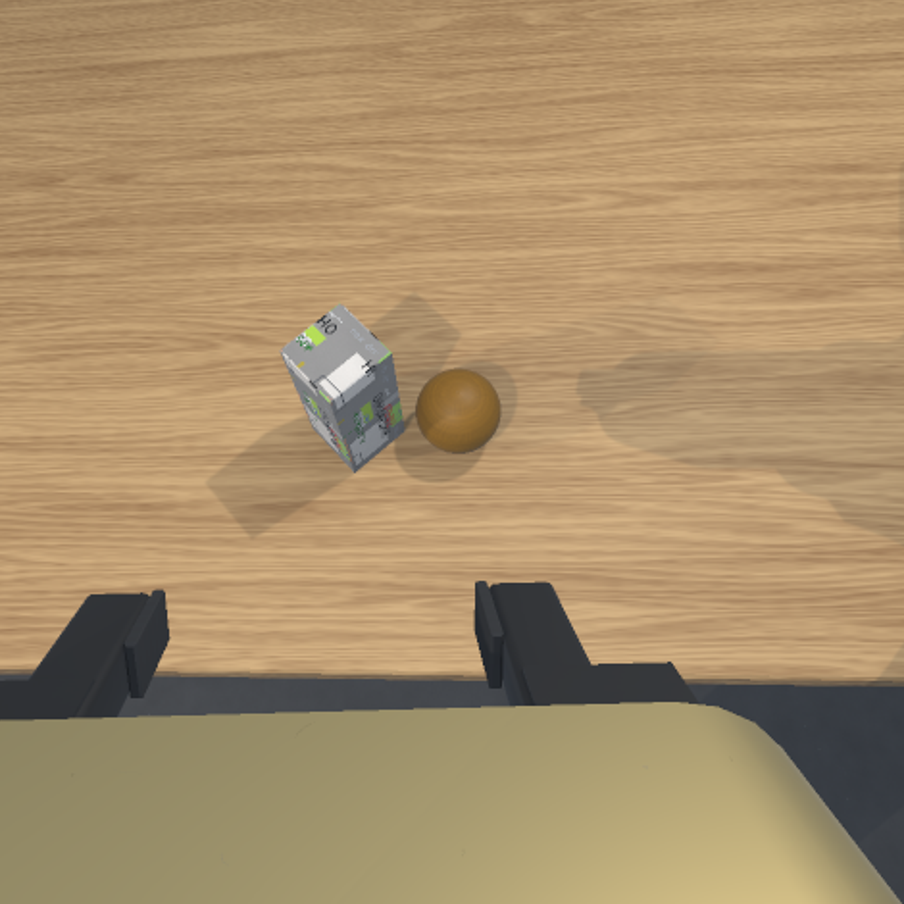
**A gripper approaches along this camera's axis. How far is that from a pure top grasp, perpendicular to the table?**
22°.

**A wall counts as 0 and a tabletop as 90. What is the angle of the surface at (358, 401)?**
0°.

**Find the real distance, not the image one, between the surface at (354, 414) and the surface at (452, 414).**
61 millimeters.

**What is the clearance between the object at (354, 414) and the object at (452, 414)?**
9 millimeters.

